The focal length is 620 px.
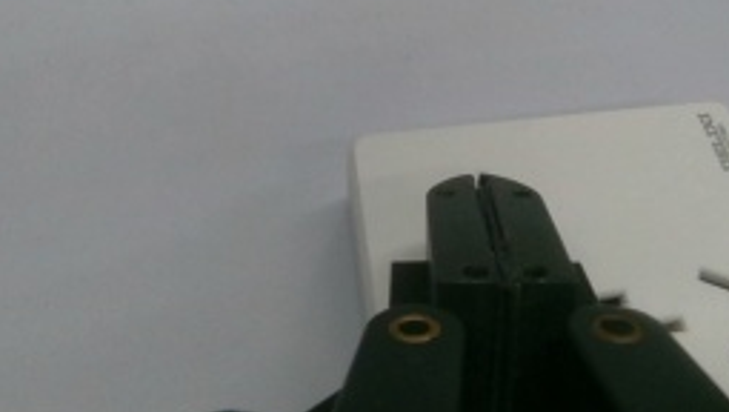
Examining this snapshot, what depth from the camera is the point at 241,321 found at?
0.447 feet

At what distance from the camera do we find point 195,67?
6.70 inches

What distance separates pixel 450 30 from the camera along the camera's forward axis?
17.7 centimetres

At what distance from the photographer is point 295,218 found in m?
0.15

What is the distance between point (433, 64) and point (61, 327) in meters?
0.11

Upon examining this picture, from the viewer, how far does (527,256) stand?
0.08 metres

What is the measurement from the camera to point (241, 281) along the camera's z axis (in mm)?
141

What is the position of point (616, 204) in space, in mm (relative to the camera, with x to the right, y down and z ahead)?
(50, 0, 120)

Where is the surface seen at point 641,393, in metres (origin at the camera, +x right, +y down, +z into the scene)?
(0.028, 0.019, 0.060)

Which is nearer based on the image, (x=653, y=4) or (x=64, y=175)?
(x=64, y=175)

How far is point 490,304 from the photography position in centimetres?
7.7

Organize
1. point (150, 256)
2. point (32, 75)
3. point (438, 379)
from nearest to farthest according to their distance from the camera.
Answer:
point (438, 379) → point (150, 256) → point (32, 75)

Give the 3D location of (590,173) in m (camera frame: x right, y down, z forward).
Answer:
(0.046, -0.007, 0.124)

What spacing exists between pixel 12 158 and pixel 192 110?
0.04 meters

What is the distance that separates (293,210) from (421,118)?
42 mm

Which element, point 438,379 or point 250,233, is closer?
point 438,379

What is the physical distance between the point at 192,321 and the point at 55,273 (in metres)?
0.03

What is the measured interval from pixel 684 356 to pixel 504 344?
21mm

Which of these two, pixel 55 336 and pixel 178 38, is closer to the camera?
pixel 55 336

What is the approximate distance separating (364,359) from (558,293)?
0.03 metres

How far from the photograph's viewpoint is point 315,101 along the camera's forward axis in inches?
6.47

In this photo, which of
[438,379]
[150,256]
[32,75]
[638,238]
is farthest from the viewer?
[32,75]

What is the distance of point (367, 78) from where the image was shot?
6.61 inches
